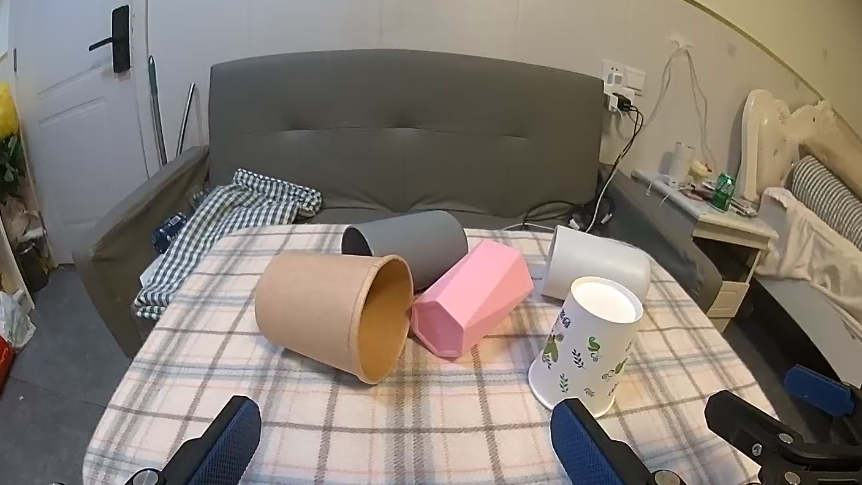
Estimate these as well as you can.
**Estimate the pink cup at (471, 298)'s real width, not how big it looks in the image.**
~0.055 m

**How long is the pink cup at (471, 298) in reality?**
~0.109 m

**Seen from the camera, which is farther off, the pink cup at (471, 298) or the checked tablecloth at (356, 458)?**
the pink cup

**Next, the distance between the pink cup at (471, 298) and the checked tablecloth at (356, 458).**
~0.135 m

